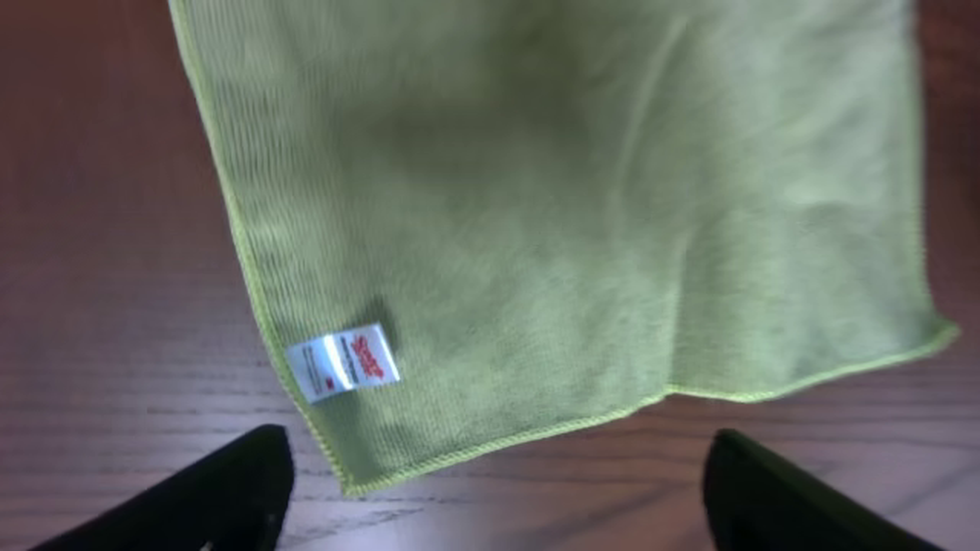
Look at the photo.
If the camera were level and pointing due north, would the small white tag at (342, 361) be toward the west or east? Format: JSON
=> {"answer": "west"}
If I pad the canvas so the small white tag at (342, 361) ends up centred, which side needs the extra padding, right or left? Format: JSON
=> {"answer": "left"}
